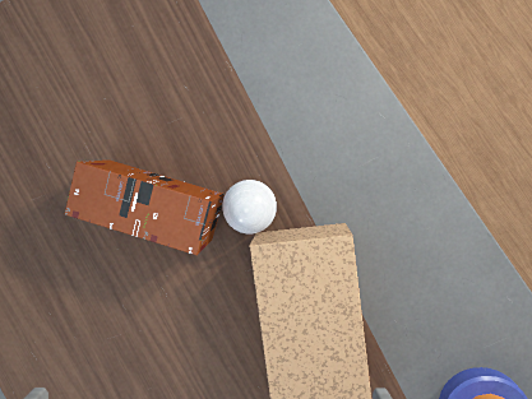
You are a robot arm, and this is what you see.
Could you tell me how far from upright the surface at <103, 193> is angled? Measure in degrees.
90 deg.

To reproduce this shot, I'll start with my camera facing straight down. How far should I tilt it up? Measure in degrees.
8 deg.

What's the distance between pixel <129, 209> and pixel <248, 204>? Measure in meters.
0.12 m.

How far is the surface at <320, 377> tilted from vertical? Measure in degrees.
90 deg.

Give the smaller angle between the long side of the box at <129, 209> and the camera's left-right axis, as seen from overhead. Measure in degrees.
16 deg.

